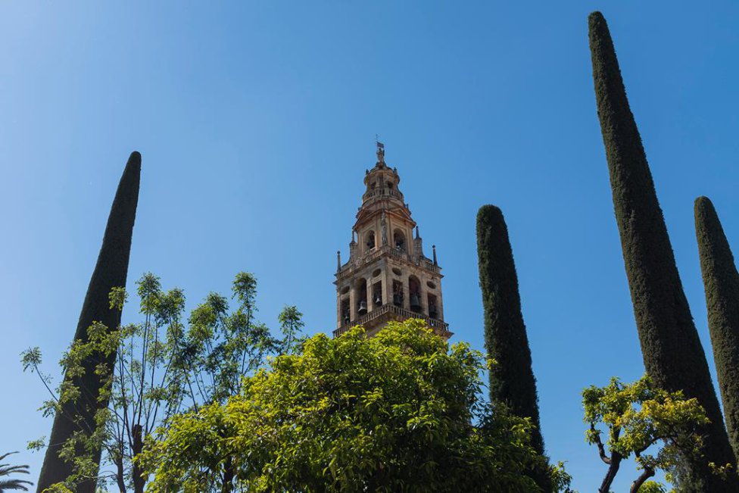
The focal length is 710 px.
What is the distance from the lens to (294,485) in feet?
50.0

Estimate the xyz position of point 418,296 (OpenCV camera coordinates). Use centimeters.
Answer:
(330, 338, 4788)

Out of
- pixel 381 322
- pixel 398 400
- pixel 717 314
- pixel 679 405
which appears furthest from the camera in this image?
pixel 381 322

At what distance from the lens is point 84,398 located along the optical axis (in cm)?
2725

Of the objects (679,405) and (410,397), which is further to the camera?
(679,405)

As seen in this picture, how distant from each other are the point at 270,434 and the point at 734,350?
2237cm

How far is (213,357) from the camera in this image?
2266cm

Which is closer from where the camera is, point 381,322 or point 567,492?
point 567,492

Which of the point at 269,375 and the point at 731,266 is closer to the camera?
the point at 269,375

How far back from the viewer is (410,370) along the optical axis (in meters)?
16.9

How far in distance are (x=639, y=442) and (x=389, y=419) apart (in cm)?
889

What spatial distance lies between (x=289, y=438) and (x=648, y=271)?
15.4 metres

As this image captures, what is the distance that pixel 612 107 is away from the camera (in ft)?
98.6

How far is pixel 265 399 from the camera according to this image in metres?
17.0

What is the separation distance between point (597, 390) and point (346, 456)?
11019 millimetres

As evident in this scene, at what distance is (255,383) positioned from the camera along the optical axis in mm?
17766

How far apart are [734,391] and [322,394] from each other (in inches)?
804

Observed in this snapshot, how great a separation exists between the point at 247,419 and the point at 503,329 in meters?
11.3

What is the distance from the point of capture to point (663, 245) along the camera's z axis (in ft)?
84.8

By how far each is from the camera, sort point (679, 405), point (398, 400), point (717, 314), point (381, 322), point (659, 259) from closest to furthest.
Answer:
1. point (398, 400)
2. point (679, 405)
3. point (659, 259)
4. point (717, 314)
5. point (381, 322)

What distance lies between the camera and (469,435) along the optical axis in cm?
1697

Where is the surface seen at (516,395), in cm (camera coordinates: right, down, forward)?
(479, 487, 2316)

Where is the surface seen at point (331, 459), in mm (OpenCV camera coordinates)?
(-785, 4367, 14547)
